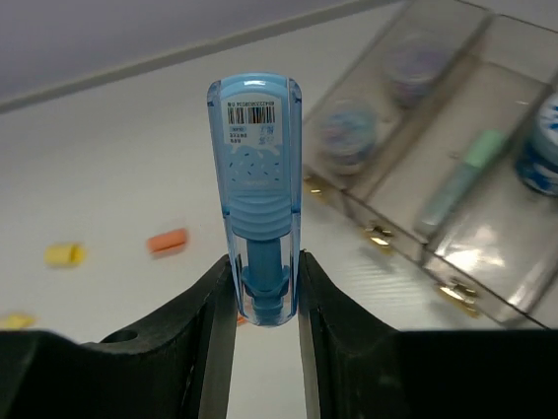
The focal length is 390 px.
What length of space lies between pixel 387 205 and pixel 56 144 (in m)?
0.465

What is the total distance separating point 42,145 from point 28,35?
0.487 feet

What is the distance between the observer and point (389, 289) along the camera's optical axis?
13.59 inches

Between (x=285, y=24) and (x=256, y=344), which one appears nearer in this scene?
(x=256, y=344)

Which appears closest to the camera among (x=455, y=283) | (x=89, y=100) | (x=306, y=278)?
(x=306, y=278)

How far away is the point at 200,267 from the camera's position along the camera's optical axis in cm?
41.0

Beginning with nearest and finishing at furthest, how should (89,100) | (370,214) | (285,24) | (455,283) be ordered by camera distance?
(455,283) → (370,214) → (285,24) → (89,100)

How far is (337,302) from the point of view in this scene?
9.5 centimetres

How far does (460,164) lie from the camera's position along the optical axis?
35.6cm

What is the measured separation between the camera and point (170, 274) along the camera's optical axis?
418mm

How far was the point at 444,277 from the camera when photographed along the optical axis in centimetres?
33.2

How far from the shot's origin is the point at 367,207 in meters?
0.329

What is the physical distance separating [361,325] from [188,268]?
1.163ft

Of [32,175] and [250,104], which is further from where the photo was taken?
[32,175]

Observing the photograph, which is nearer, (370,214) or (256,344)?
(370,214)

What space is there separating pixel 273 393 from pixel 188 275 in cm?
14.7

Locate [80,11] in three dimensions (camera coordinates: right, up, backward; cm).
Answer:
(-25.7, 25.6, -50.2)

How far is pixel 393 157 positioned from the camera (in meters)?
0.387

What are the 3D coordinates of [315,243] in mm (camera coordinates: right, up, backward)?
(36, -33, -382)

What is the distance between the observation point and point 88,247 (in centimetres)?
46.4

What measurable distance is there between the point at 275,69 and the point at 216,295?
0.430m

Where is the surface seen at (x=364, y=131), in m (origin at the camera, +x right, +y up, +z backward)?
(0.077, 0.070, -0.351)

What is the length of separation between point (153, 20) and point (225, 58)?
11.0cm
